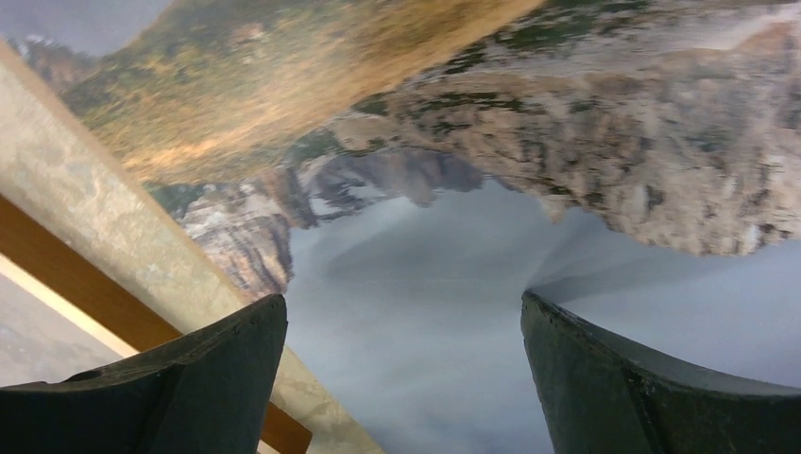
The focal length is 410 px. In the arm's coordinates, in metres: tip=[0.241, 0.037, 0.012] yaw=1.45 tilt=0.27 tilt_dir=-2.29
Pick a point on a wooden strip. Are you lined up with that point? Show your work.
Wooden strip: at (31, 246)
Going straight down, the gripper lands at: (409, 284)
Offset right in the image ~ -0.171 m
Offset up in the image ~ -0.005 m, after correcting for the viewing angle (in raw pixels, the point is above the landing spot)
Image right, in the arm's axes = (cos(yaw), sin(yaw)) = (cos(1.45), sin(1.45)) = (0.121, 0.993)
Image up, in the arm's axes = (-sin(yaw), cos(yaw)) = (-0.993, 0.121)
Move = offset right * image right + offset up * image up = -0.171 * (0.121, 0.993) + (-0.005) * (-0.993, 0.121) = (-0.016, -0.170) m
New position = tip + move = (0.241, 0.037) + (-0.016, -0.170) = (0.225, -0.133) m
Distance to move = sqrt((-0.016)**2 + (-0.170)**2) = 0.171 m
Lined up (within 0.02 m)? 0.171 >= 0.02, so no
